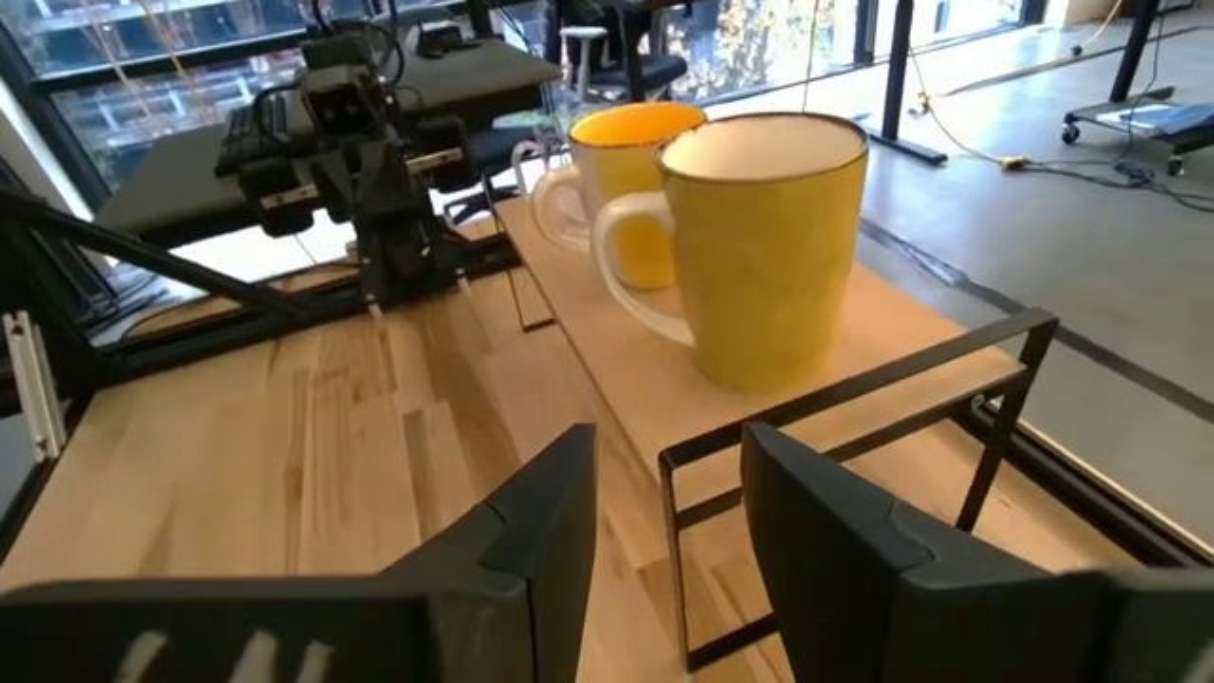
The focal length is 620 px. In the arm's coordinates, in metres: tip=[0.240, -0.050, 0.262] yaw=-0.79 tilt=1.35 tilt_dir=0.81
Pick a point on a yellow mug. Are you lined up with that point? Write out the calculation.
Yellow mug: at (761, 239)
Spot straight below the gripper: below the image
Error right in the image ≈ 0.044 m
Error up in the image ≈ 0.159 m
Image right, in the arm's axes = (cos(yaw), sin(yaw)) = (cos(-0.79), sin(-0.79)) = (0.704, -0.710)
Image up, in the arm's axes = (-sin(yaw), cos(yaw)) = (0.710, 0.704)
Move = error right × image right + error up × image up = 0.044 × (0.704, -0.710) + 0.159 × (0.710, 0.704) = (0.144, 0.081) m
Goal = tip + move = (0.240, -0.050) + (0.144, 0.081) = (0.384, 0.031) m
Length of the move = √(0.144² + 0.081²) = 0.165 m
Lined up (within 0.02 m)? 0.165 ≥ 0.02, so no
